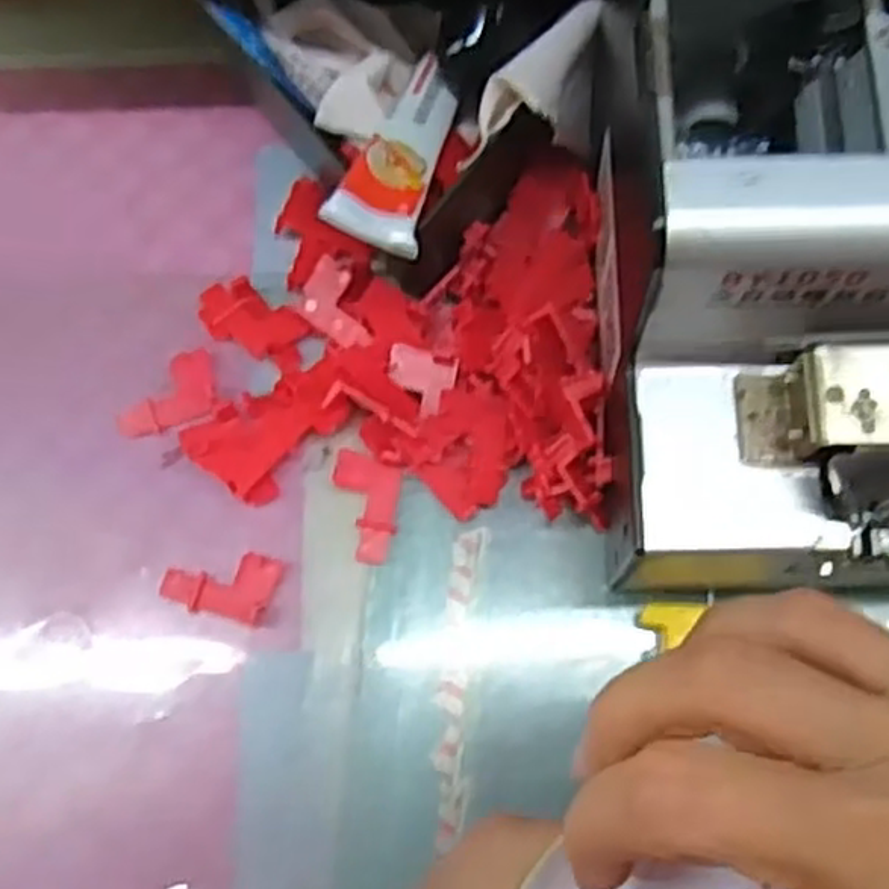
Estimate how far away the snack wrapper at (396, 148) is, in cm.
32.9
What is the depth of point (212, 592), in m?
0.338
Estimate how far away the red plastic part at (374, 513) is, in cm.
34.7
